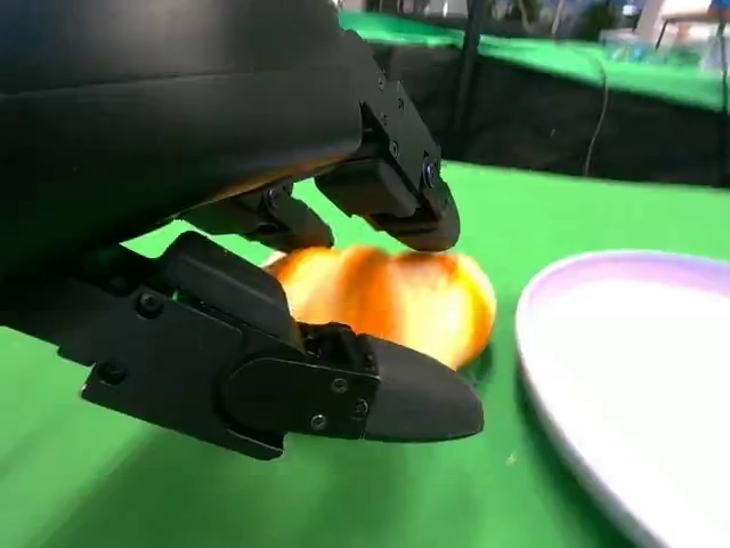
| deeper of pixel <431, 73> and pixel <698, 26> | Pixel <698, 26> |
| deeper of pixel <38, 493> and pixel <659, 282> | Pixel <659, 282> |
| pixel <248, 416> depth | 8.0 cm |
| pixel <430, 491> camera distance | 14.1 cm |
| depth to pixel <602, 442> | 15.5 cm |
